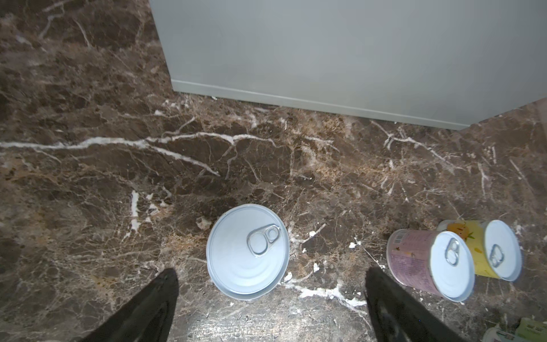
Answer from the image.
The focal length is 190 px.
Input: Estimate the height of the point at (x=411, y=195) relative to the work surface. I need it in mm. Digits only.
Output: 0
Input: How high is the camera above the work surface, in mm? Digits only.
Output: 239
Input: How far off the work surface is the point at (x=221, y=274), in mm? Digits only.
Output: 61
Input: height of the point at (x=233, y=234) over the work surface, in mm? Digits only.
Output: 61
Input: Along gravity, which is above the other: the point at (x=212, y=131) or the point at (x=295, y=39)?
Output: point at (x=295, y=39)
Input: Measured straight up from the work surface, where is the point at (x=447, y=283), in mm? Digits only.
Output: 60
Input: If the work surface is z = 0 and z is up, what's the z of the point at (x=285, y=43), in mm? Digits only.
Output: 99
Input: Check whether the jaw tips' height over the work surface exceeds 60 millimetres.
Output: yes
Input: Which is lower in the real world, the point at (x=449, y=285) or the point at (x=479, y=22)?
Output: point at (x=449, y=285)
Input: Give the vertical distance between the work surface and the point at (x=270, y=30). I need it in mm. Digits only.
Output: 108
